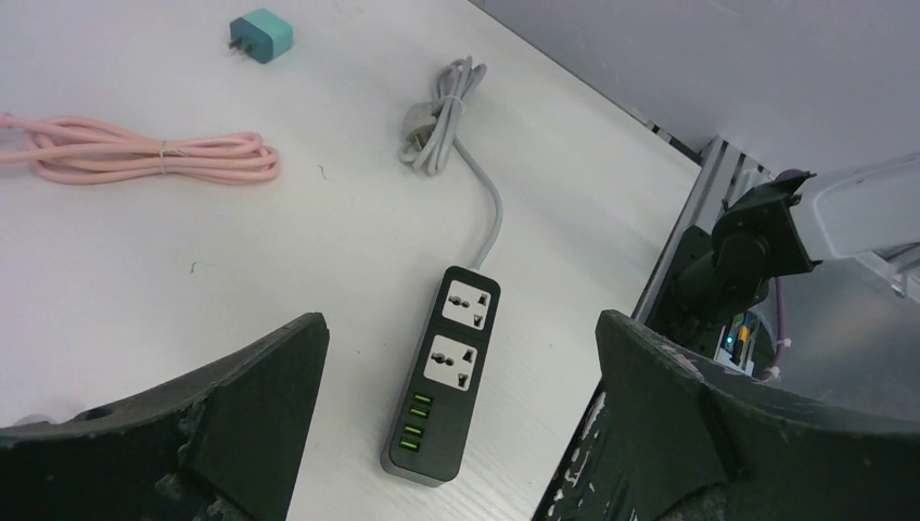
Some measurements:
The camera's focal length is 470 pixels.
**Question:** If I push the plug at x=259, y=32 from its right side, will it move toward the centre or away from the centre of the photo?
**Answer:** away from the centre

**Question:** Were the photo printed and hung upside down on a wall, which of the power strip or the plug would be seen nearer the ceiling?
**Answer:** the power strip

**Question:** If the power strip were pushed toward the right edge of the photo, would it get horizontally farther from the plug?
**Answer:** yes

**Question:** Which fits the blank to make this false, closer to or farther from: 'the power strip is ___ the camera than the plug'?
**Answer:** farther from

